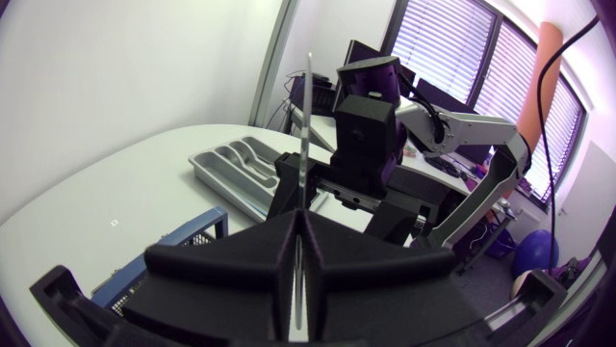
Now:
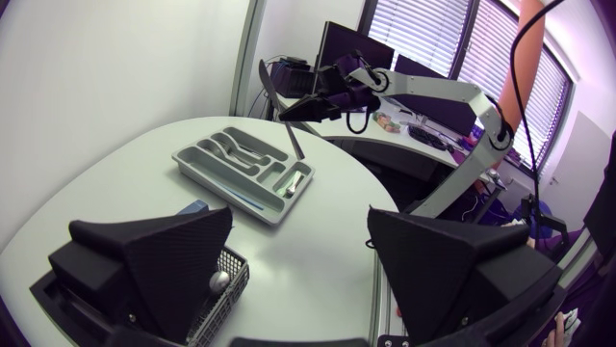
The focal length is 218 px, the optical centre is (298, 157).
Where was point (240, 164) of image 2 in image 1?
[256, 174]
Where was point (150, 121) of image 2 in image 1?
[169, 122]
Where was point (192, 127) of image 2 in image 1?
[211, 133]
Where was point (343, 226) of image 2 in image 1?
hidden
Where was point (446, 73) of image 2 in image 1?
[463, 100]
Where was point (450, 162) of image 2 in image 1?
[463, 189]
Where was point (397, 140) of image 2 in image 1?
[413, 164]
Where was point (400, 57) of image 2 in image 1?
[421, 81]
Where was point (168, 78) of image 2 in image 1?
[191, 81]
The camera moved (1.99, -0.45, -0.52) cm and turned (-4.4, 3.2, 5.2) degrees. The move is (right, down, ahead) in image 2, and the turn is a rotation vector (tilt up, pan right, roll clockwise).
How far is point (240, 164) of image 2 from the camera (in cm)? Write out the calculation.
Same point in image 1: (256, 174)
Lens distortion: small
With the camera's turn undone = (256, 174) rotated by (4.4, -3.2, -5.2) degrees = (244, 162)
Shift in x = 244 − 240 = 4 px, too small to triangulate
Estimated depth ≈ 65.1 cm
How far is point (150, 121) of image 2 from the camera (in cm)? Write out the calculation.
Same point in image 1: (169, 122)
Lens distortion: too large to triangulate
Estimated depth ≈ 73.5 cm
